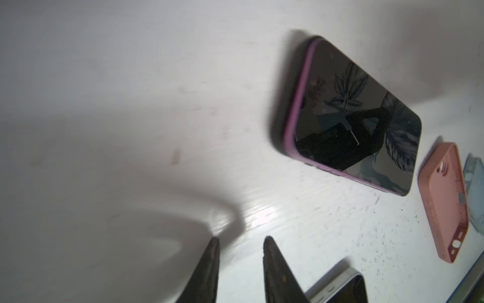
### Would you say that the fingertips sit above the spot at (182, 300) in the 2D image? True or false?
True.

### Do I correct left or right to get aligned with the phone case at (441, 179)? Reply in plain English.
Relative to the gripper, the phone case at (441, 179) is on the right.

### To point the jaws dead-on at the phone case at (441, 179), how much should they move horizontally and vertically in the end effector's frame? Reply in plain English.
Aligning the claw with the phone case at (441, 179) in the gripper frame takes 25.6 cm to the right and 4.2 cm down.

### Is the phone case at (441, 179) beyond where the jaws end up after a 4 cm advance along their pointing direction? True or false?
true

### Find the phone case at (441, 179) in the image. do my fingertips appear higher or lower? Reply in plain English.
In the image, the fingertips appear lower than the phone case at (441, 179).

